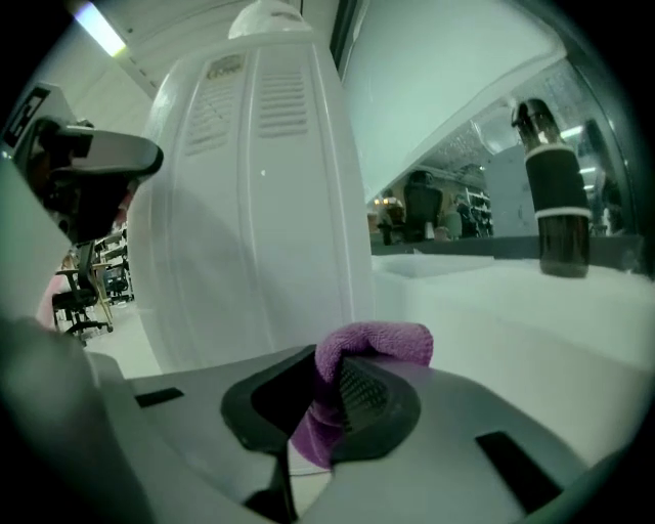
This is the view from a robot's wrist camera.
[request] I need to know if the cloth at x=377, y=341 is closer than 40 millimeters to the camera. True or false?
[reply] false
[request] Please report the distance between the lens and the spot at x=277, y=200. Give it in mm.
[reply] 124 millimeters
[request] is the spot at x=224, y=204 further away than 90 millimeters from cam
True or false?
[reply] true
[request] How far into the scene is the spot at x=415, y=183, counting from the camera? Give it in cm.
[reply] 132.5 centimeters
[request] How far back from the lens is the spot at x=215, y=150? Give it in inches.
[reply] 4.3 inches
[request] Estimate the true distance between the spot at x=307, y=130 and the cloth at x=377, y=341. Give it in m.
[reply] 0.188 meters
